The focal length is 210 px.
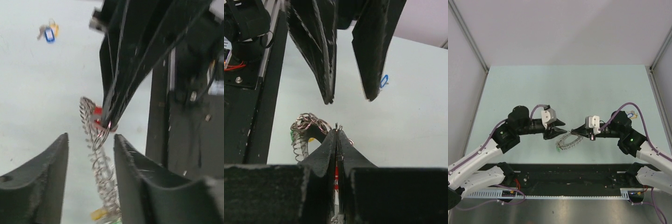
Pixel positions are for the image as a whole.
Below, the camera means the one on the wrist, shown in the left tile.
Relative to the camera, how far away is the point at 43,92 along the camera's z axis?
0.47 meters

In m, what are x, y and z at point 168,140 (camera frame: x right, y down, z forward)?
(0.108, 0.056, 0.426)

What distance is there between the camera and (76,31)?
0.58 meters

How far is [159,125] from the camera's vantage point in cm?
44.9

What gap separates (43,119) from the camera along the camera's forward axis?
0.44 meters

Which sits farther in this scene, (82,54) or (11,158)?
(82,54)

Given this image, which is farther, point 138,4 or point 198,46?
point 198,46

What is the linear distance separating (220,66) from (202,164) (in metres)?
0.26

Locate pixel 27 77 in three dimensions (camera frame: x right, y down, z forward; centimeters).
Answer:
(-20.3, -8.2, 49.2)

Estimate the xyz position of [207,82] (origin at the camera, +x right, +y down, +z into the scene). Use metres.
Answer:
(0.212, -0.065, 0.493)

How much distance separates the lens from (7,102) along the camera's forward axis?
45.4cm

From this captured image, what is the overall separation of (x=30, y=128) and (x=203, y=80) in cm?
38.8

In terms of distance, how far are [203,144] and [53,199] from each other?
392 millimetres

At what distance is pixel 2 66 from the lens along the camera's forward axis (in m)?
0.51

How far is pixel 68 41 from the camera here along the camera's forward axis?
558 mm

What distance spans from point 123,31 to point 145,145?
0.30 metres

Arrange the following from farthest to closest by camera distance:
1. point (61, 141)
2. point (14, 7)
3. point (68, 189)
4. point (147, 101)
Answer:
point (14, 7)
point (147, 101)
point (68, 189)
point (61, 141)

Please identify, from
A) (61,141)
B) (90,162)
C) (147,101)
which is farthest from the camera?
(147,101)

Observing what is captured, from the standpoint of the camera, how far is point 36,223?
6.4 cm

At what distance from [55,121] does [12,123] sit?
9.1cm

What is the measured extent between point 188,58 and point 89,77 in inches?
8.82

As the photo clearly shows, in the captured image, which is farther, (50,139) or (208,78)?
(208,78)

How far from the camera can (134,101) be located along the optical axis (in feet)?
1.56
